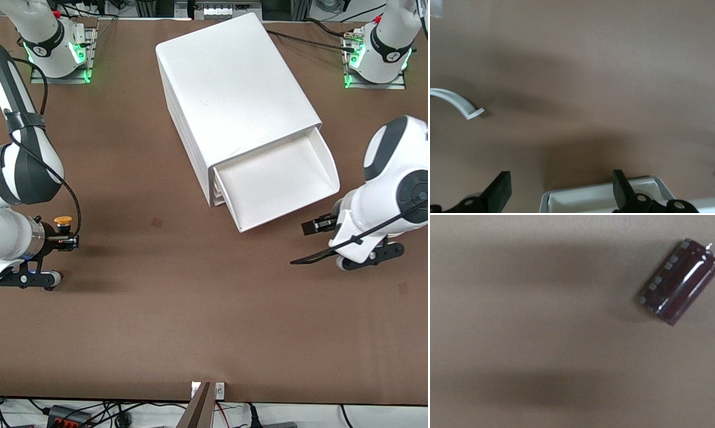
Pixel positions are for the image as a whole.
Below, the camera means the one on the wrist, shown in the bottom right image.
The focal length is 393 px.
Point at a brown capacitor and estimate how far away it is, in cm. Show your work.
Location: (680, 282)
Opposite edges: (650, 314), (706, 246)
Size in the image = sqrt((706 - 650)^2 + (314 - 246)^2) = 88 px
Actual size: about 5.4 cm
Distance from the camera = focal length * actual size / size in the image = 393 * 5.4 / 88 = 24.1 cm
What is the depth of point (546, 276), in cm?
27.7
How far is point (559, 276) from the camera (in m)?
0.28
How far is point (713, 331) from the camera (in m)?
0.28
